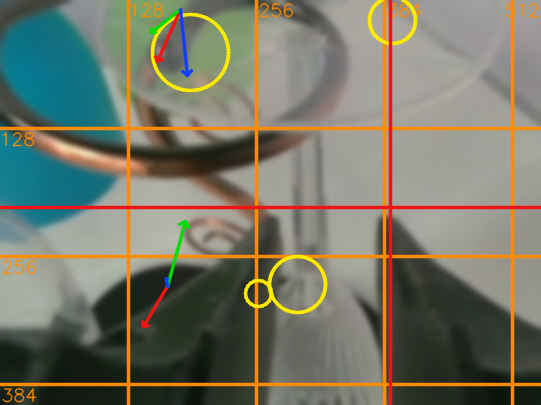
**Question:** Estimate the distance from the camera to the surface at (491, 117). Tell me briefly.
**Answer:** Maybe 22.3 inches.

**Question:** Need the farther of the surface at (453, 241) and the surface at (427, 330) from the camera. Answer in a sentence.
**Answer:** I'd go with the surface at (453, 241).

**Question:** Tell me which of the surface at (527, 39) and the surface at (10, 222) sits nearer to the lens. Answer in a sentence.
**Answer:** That's the surface at (10, 222).

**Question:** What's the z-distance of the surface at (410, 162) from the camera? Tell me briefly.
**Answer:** Around 20.8 inches.

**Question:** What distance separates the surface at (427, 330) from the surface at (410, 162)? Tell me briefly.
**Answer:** About 18.4 inches apart.

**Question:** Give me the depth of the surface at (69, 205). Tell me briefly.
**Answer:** Around 10.4 inches.

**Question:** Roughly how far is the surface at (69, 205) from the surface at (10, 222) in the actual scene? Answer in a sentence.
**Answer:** The distance is about 2.7 inches.

